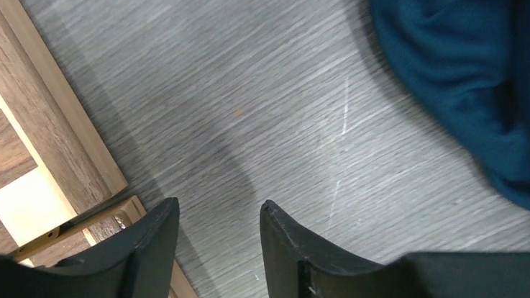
does the tool need to go right to center on the blue cloth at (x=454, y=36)
yes
